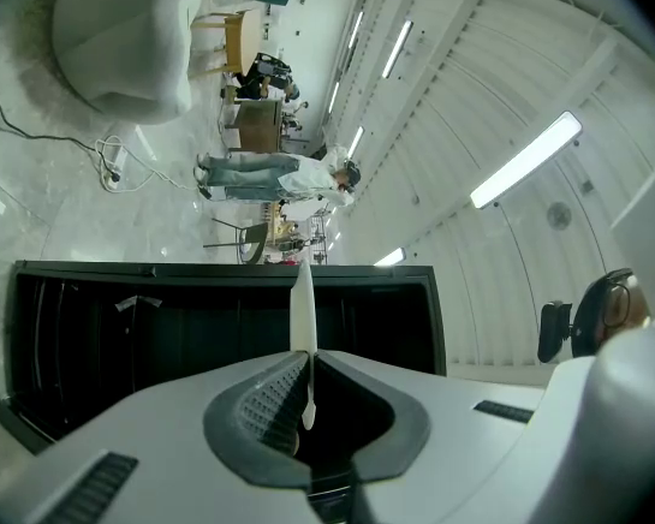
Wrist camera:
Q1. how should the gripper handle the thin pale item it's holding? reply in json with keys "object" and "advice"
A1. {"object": "thin pale item in the gripper", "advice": "keep a steady, gentle grip so it doesn't bend or slip, and move it slowly clear of the black bin's edge"}

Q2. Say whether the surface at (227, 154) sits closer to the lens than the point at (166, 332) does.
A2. nope

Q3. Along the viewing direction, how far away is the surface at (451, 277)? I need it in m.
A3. 2.25

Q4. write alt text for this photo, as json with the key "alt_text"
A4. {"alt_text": "sideways wide-angle view of a gripper holding a thin pale item by a black bin, with a person standing in a bright white workspace behind"}

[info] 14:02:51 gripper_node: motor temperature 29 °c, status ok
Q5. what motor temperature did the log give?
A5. 29 °c

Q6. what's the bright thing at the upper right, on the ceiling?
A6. a long light fixture

